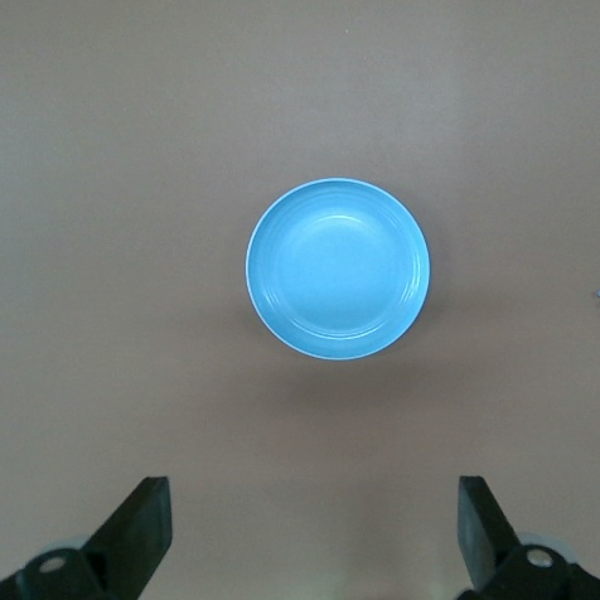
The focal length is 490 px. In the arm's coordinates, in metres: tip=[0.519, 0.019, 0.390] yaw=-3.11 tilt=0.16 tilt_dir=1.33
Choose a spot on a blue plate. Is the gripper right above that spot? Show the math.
Blue plate: pixel (338, 259)
Going straight down, the gripper lands at: (352, 273)
Gap right in the image: about -0.016 m
Gap up in the image: about 0.015 m
Image right, in the arm's axes = (cos(yaw), sin(yaw)) = (cos(-3.11), sin(-3.11)) = (-1.000, -0.032)
Image up, in the arm's axes = (-sin(yaw), cos(yaw)) = (0.032, -1.000)
Move = gap right * image right + gap up * image up = -0.016 * (-1.000, -0.032) + 0.015 * (0.032, -1.000) = (0.016, -0.014) m
Goal = tip + move = (0.519, 0.019) + (0.016, -0.014) = (0.535, 0.005) m
Distance to move = sqrt(0.016^2 + (-0.014)^2) = 0.021 m
Lined up (within 0.02 m)? 0.021 >= 0.02, so no
